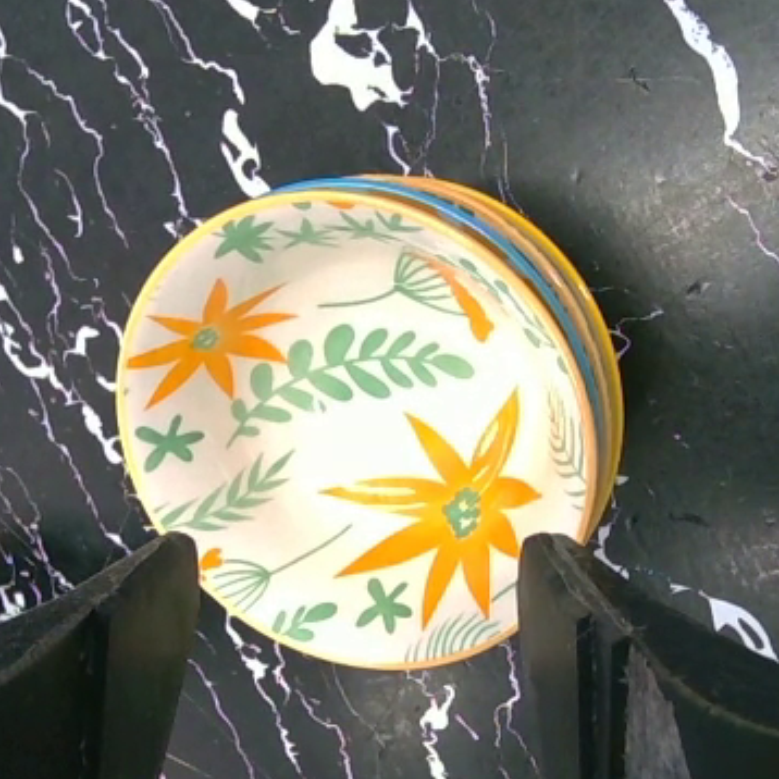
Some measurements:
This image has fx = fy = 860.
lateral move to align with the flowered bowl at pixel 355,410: 0.4 centimeters to the left
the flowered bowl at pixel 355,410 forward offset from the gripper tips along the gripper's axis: 8.4 centimeters
